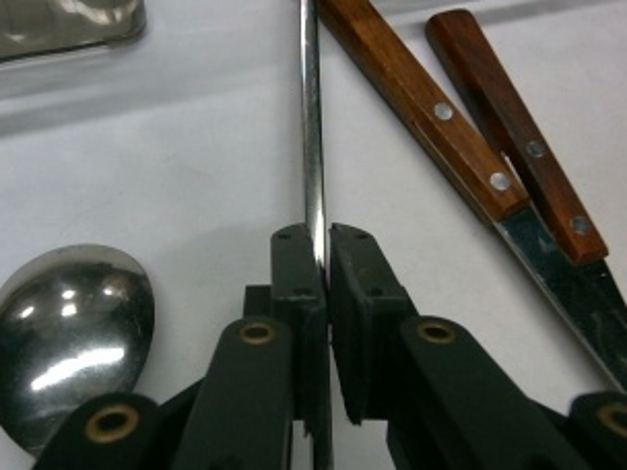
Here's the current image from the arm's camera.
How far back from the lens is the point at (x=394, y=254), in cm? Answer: approximately 13.1 cm
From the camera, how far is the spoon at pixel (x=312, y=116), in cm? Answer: approximately 13.5 cm
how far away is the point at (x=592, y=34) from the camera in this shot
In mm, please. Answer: approximately 189 mm
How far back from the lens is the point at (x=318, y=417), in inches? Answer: approximately 3.4 in
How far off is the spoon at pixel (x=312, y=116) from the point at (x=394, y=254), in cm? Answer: approximately 4.8 cm
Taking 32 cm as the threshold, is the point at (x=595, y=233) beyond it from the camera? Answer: no
